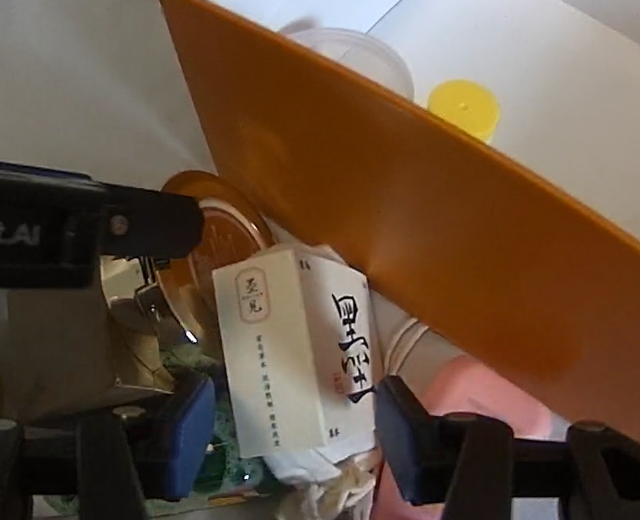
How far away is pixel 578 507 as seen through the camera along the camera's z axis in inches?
2.78

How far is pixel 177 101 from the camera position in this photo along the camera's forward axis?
0.273m

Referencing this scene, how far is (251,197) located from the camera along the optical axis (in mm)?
228

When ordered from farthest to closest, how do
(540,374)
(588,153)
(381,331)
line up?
(588,153), (381,331), (540,374)

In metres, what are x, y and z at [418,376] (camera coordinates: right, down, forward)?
(0.037, 0.043, 0.214)

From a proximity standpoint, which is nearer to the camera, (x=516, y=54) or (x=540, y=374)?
(x=540, y=374)

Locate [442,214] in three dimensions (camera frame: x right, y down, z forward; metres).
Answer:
(0.031, -0.011, 0.147)

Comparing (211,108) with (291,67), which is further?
(211,108)

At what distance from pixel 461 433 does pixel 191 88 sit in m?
0.142

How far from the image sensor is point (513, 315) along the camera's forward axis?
0.538 feet

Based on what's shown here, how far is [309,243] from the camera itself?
227 millimetres

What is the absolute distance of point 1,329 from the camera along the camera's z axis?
9.02 inches

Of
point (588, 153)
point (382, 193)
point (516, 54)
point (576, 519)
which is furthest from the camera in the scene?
point (516, 54)

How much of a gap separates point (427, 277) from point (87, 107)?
195 mm

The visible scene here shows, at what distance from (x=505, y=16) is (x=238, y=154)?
0.592 feet

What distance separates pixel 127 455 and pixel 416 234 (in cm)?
10.9

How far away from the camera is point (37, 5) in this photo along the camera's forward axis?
311mm

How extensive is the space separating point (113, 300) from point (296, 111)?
8.2 centimetres

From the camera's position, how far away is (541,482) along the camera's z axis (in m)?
0.086

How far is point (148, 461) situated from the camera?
0.090 meters

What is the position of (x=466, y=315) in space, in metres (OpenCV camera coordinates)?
(0.047, 0.018, 0.184)

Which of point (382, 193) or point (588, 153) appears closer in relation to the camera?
point (382, 193)

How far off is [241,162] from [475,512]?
0.534 feet
